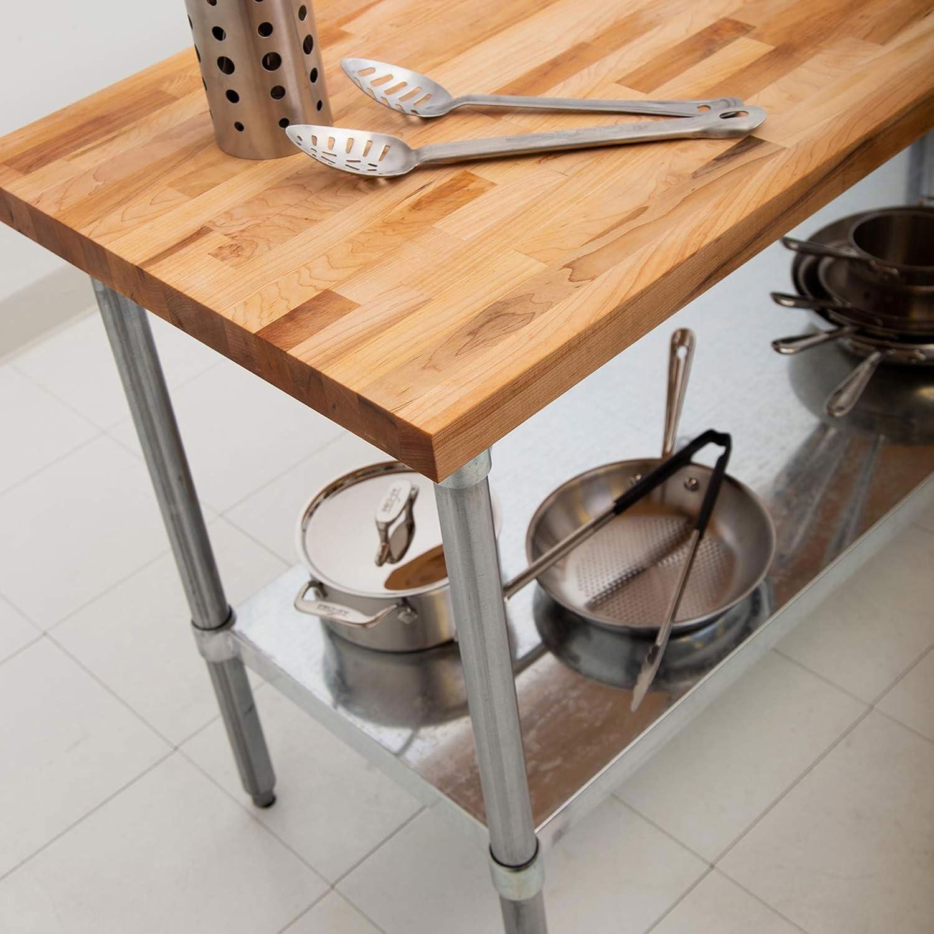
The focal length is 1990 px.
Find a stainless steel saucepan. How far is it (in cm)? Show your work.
Location: (379, 582)
Opposite edges: (355, 470), (401, 651)
Size in the image = √((401 − 355)² + (651 − 470)²) = 187 px
Actual size ≈ 19.5 cm
Depth = focal length × actual size ÷ size in the image = 1990 × 19.5 ÷ 187 = 207.5 cm
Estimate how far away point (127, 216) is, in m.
1.65
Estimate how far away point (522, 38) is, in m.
1.82
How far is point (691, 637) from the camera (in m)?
2.06
